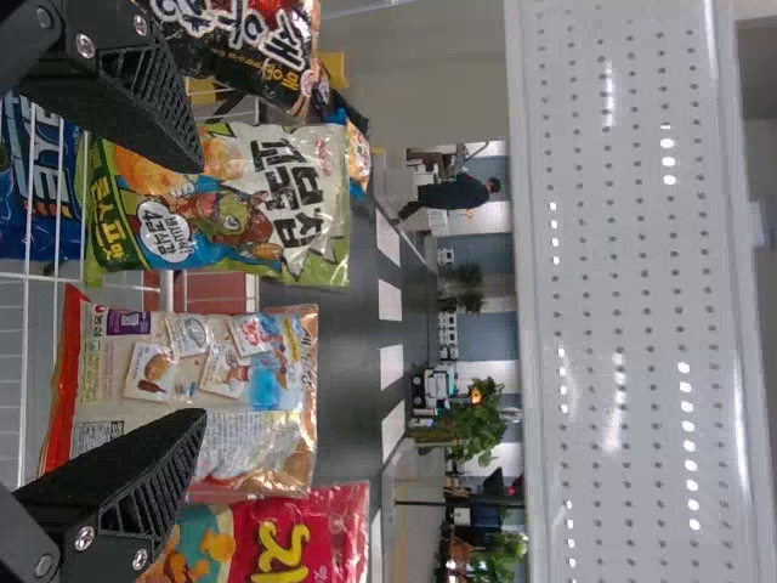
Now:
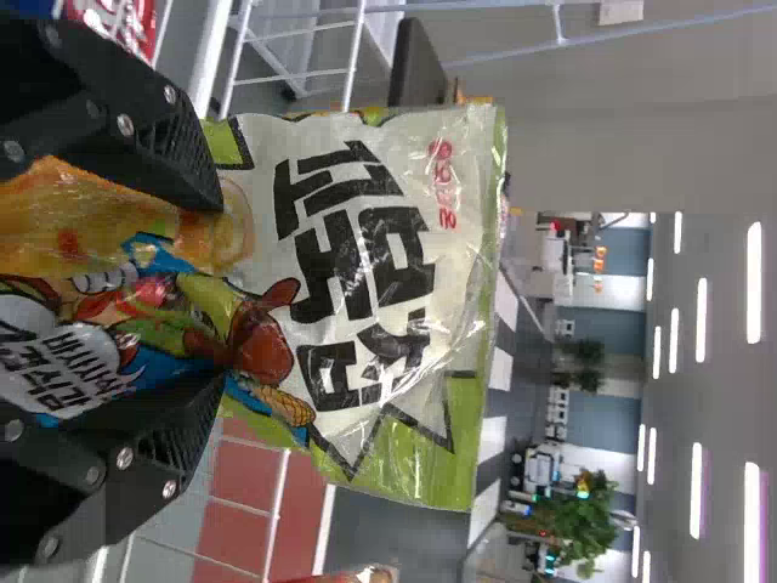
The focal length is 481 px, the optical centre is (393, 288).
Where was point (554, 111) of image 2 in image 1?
[398, 61]
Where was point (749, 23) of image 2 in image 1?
out of view
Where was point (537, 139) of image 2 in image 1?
[388, 86]
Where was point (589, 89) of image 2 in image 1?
[423, 41]
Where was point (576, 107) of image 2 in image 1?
[415, 57]
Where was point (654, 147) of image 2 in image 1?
[481, 88]
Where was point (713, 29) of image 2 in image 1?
out of view
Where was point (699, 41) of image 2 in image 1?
out of view
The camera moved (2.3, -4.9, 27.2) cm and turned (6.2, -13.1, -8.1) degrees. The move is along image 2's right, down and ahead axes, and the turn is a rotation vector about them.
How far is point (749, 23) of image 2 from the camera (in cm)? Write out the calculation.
Match in image 1: out of view, so can't triangulate
Depth ≈ 122.5 cm
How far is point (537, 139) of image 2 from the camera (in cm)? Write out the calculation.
Match in image 1: (388, 86)
Lens distortion: small
Without the rotation = (388, 86) rotated by (-6.2, 13.1, 8.1) degrees = (522, 149)
Shift in x = 522 - 537 = -15 px
Pixels from centre = 522 - 393 = 129 px
Depth = (focal length * move right - pixels from centre * move ahead) / shift = (481 * 2.3 - 129 * 27.2) / (-15) = (1106.3 - 3508.8) / (-15) = -2402.5 / (-15) = 160.2 cm
